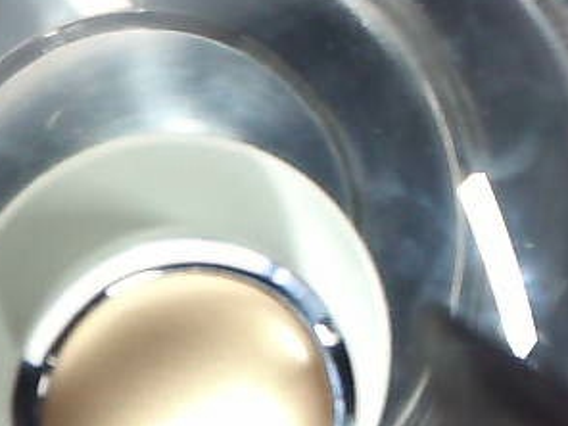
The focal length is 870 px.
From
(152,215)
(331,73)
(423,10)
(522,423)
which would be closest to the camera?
(522,423)

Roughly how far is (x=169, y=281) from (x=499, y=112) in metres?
0.135

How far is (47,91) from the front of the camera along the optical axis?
0.243m

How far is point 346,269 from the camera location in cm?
14.4

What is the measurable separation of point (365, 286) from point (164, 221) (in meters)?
0.040

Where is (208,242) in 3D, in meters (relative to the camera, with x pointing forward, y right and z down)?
(0.117, -0.010, 0.004)

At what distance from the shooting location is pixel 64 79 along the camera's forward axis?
0.243 meters

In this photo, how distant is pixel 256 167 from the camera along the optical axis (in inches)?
5.28

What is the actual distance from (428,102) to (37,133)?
0.367 feet

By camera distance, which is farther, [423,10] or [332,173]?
[332,173]

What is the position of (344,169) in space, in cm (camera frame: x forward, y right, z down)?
(26.1, 1.8, -1.3)

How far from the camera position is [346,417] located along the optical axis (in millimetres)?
124

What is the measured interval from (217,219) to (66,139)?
0.134 m

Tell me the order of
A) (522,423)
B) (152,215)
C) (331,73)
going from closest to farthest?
(522,423), (152,215), (331,73)

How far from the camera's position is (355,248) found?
149mm

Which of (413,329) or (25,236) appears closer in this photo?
(25,236)

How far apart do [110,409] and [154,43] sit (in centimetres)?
15.0

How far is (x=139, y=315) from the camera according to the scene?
0.368 feet

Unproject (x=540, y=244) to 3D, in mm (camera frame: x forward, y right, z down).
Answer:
(227, 63, 7)

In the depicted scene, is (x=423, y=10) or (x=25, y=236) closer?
(x=25, y=236)

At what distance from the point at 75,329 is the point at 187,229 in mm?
21

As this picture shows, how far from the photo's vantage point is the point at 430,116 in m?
0.249

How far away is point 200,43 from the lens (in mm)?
248
